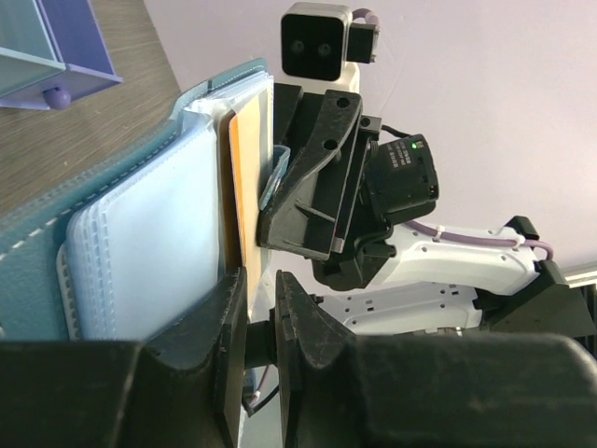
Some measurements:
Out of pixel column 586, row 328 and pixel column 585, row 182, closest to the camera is pixel column 585, row 182.
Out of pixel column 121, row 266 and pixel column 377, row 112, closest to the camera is pixel column 121, row 266.
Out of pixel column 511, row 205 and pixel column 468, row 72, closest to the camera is pixel column 468, row 72.
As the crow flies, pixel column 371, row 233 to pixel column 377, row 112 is 42.4 cm.
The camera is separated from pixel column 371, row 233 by 36.2 cm.
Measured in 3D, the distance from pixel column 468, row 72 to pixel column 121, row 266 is 74.3 cm.
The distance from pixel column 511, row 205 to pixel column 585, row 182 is 13.3 cm.
